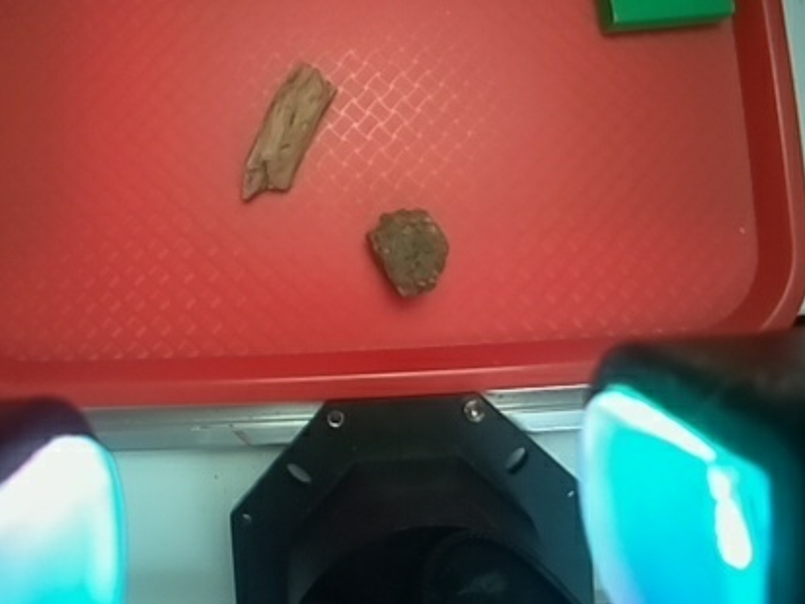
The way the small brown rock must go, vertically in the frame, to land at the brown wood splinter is up.
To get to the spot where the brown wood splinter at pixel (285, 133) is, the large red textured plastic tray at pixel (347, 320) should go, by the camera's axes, 28 mm to the left, 85 mm up and 1 mm forward.
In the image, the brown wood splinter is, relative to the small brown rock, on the left.
